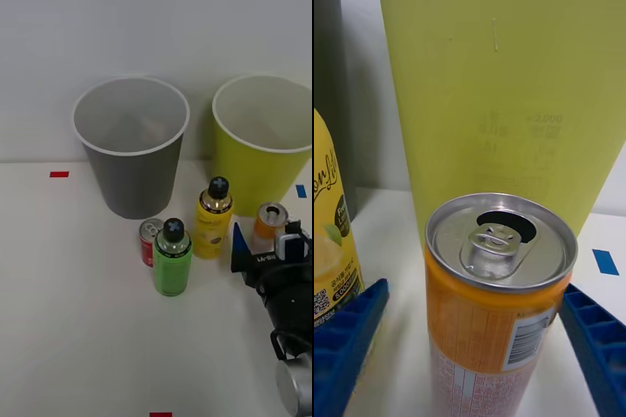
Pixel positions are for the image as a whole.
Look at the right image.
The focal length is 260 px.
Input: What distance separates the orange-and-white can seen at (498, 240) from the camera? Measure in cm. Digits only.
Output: 8.5
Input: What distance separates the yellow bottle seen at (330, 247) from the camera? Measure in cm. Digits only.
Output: 10.9
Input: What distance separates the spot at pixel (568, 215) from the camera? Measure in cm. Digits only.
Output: 18.9
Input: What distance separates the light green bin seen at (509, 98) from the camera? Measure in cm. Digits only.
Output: 12.8
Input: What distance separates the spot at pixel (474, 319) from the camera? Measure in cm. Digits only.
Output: 7.6
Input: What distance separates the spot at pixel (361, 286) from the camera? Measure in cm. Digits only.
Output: 14.4
